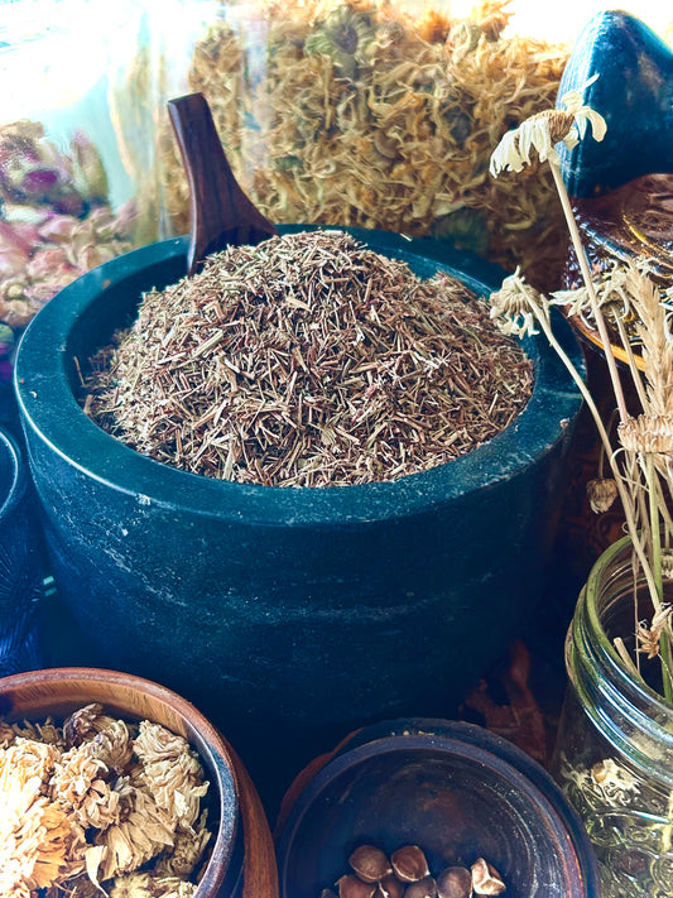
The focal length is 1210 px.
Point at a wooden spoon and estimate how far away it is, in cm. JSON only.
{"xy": [212, 186], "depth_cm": 37.7}
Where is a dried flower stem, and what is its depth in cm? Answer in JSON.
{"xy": [606, 446], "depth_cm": 27.6}
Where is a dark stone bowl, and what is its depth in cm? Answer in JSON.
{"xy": [288, 553], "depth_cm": 28.5}
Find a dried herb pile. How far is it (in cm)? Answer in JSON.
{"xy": [308, 366], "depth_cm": 32.2}
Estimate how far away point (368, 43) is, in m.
0.384
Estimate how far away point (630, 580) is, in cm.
31.1
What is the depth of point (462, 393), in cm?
32.7
